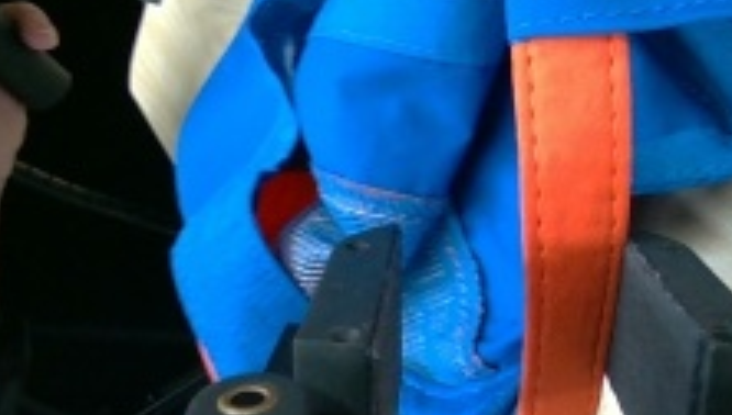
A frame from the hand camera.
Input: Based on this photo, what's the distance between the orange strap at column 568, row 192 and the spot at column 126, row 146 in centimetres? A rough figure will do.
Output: 124
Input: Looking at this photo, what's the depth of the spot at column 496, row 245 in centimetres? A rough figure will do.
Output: 15
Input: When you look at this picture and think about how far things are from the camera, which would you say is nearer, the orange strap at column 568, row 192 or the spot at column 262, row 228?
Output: orange strap at column 568, row 192
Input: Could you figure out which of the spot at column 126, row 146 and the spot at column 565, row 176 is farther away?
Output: spot at column 126, row 146
